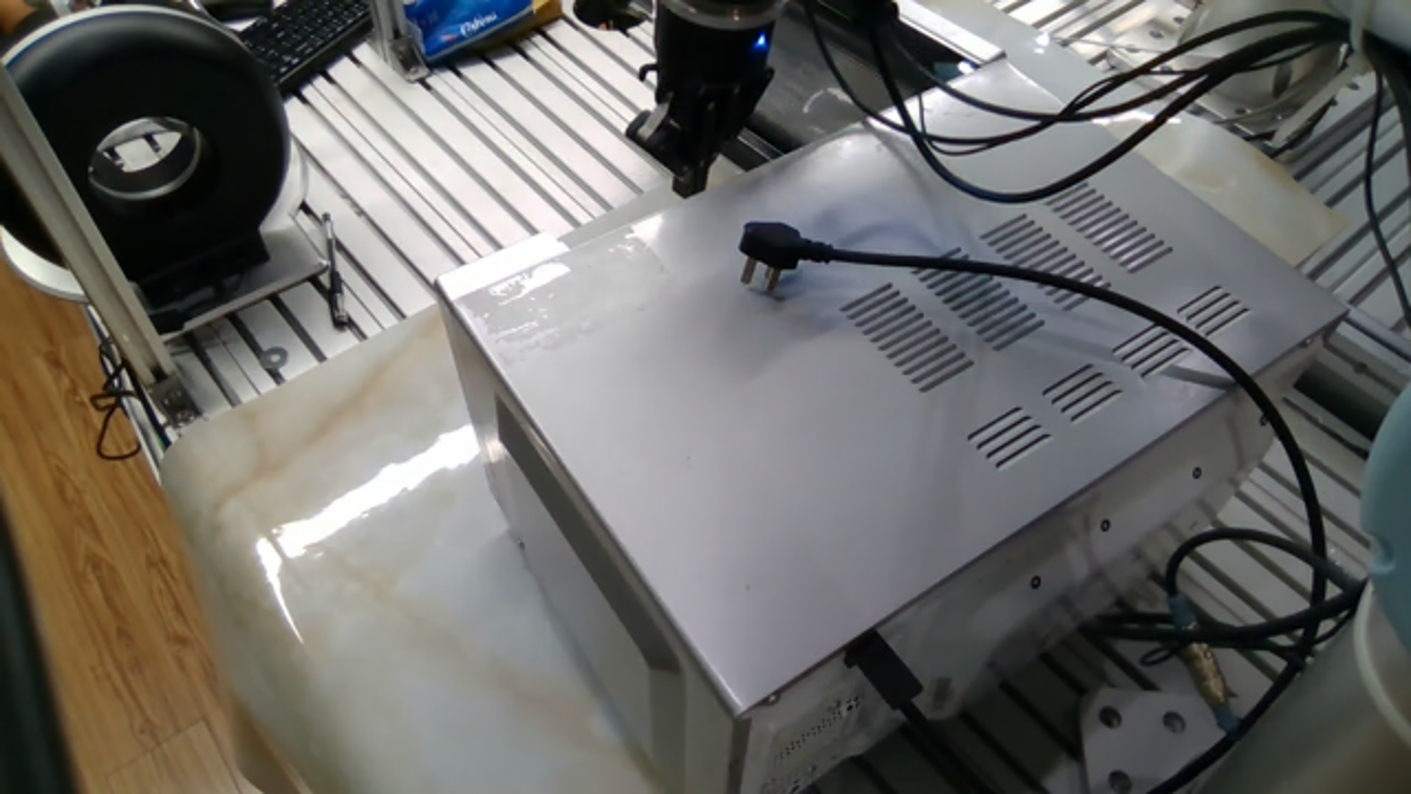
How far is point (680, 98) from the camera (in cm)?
64.8
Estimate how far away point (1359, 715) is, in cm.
31.0
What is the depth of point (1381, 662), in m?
0.30
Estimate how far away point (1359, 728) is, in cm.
31.1
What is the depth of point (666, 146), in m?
0.67
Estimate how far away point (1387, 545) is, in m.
0.26
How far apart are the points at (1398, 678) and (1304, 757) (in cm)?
6.2
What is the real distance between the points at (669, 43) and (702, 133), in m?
0.07
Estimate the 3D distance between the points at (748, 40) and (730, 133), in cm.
11.3
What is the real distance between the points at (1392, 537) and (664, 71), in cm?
49.6
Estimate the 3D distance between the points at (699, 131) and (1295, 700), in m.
0.48
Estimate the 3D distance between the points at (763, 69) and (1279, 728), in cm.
51.7
